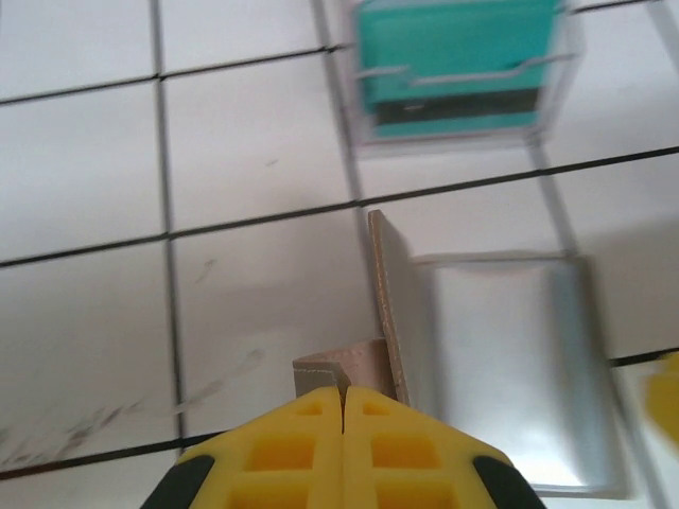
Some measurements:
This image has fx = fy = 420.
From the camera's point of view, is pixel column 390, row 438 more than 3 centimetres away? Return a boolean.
true

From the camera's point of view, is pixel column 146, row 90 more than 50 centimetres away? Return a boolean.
false

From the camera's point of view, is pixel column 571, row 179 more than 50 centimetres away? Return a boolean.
false

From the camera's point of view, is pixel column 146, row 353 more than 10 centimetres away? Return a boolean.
true

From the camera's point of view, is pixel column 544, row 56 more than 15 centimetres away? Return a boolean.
true

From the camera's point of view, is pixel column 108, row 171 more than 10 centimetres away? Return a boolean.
true

